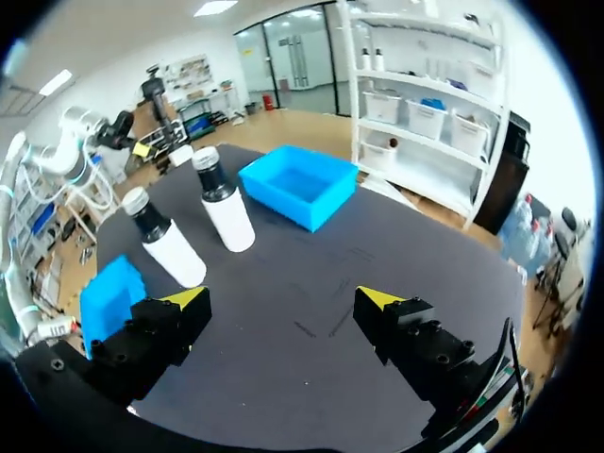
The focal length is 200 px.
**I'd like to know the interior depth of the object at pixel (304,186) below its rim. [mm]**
69 millimetres

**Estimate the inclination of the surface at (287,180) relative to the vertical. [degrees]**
87 degrees

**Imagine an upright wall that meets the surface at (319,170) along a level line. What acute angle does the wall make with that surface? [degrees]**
7 degrees

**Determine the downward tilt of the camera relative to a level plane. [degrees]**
47 degrees

